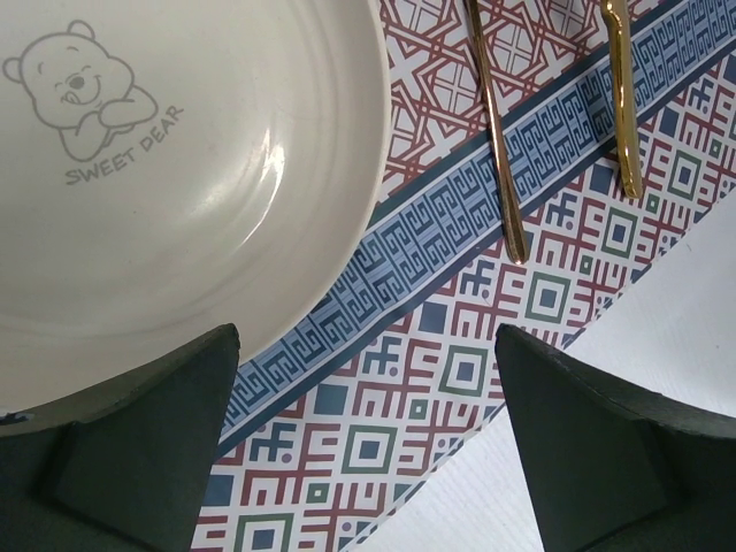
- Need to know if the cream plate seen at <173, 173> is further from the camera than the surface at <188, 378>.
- Yes
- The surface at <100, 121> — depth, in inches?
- 6 in
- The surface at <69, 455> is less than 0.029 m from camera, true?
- No
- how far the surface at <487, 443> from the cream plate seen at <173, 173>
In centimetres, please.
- 20 cm
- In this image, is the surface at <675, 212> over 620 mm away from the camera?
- No
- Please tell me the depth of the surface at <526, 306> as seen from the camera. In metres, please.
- 0.24 m
